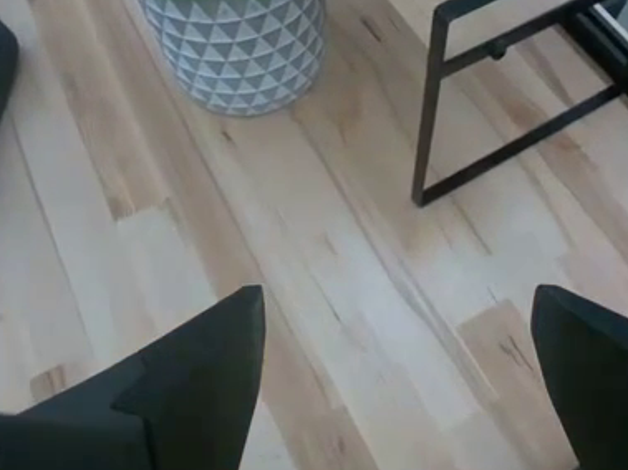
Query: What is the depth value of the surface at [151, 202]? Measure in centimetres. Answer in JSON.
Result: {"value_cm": 41.3}
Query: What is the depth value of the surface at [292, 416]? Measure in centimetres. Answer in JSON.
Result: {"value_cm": 34.8}
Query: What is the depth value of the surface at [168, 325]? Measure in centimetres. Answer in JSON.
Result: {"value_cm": 37.7}
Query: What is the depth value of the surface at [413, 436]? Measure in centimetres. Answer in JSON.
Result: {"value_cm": 33.8}
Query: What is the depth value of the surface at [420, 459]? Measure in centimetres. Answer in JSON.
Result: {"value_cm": 33.2}
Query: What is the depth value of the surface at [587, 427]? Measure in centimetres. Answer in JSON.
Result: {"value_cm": 8.5}
